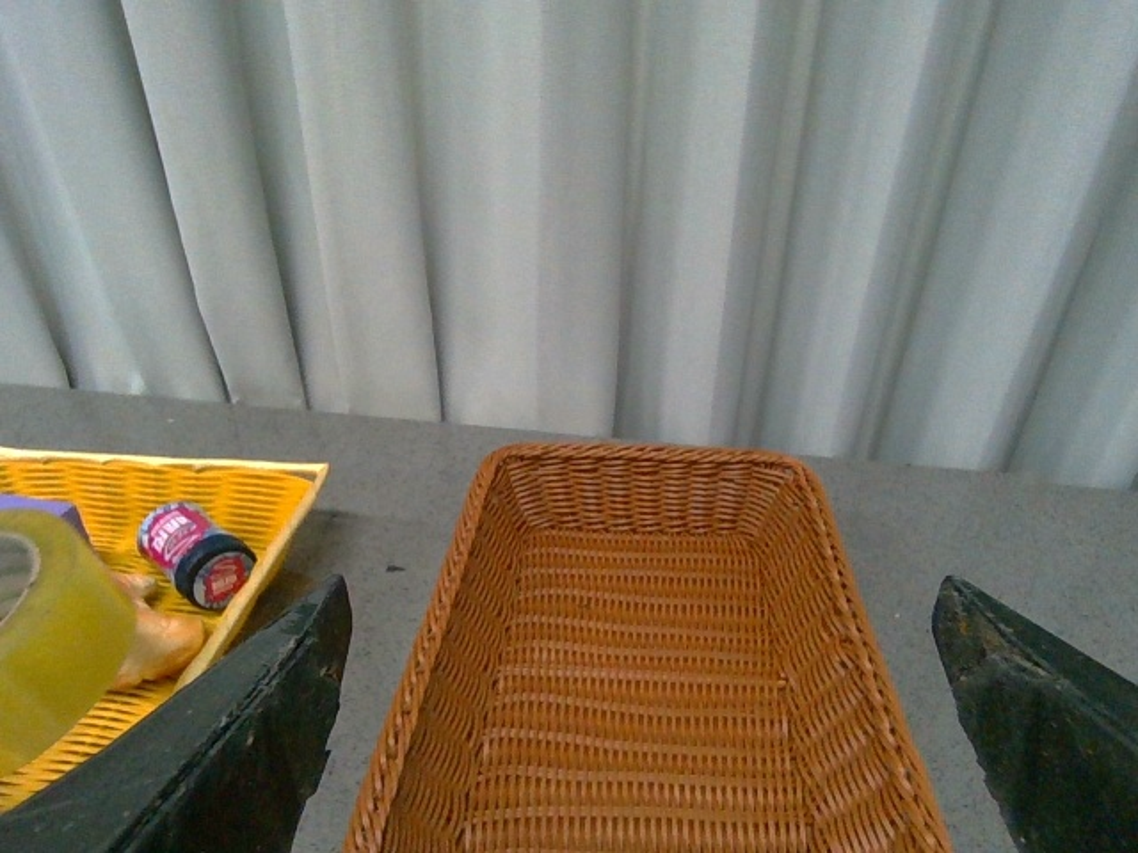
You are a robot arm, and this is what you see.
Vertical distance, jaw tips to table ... 276 millimeters.
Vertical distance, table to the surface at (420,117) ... 279 millimeters.
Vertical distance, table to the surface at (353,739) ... 0 millimeters.
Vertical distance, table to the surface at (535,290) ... 144 millimeters.
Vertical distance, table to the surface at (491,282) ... 145 millimeters.
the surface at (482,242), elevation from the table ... 180 millimeters.
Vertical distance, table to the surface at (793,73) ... 316 millimeters.
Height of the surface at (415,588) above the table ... 0 millimeters.
